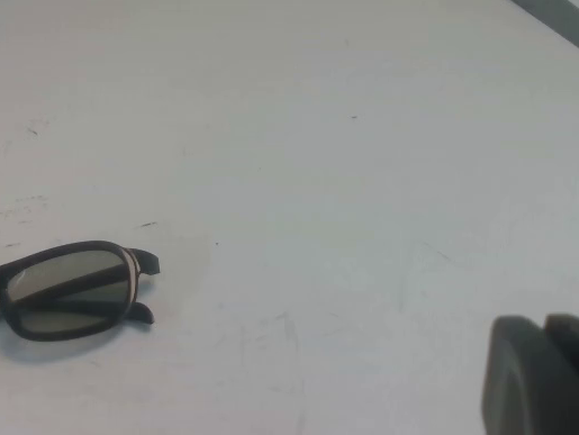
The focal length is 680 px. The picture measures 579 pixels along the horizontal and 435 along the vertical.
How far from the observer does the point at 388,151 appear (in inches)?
16.78

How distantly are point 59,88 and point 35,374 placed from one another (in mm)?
261

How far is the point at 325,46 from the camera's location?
1.724ft

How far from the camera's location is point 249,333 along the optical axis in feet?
1.103

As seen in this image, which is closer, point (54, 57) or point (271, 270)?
point (271, 270)

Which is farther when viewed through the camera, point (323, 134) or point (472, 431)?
point (323, 134)

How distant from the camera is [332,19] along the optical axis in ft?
1.819

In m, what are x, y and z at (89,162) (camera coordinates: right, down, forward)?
(-0.132, -0.036, 0.451)

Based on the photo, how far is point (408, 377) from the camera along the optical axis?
307 mm

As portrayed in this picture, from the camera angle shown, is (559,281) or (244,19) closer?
(559,281)

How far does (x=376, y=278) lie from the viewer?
35.2 centimetres

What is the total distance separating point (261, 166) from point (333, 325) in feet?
0.441

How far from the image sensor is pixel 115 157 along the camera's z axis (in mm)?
452

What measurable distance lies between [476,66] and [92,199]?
27.4 cm

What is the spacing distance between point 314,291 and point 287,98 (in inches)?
7.06

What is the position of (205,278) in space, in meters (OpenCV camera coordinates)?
(-0.046, 0.033, 0.366)

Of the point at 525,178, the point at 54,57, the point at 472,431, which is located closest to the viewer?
the point at 472,431

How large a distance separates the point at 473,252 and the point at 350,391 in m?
0.105

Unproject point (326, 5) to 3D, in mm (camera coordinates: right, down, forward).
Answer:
(30, -175, 573)

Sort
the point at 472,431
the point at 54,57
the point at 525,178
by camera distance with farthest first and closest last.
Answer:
1. the point at 54,57
2. the point at 525,178
3. the point at 472,431

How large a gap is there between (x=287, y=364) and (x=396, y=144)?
0.173 metres

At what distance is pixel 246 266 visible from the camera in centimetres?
36.9

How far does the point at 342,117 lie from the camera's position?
457mm
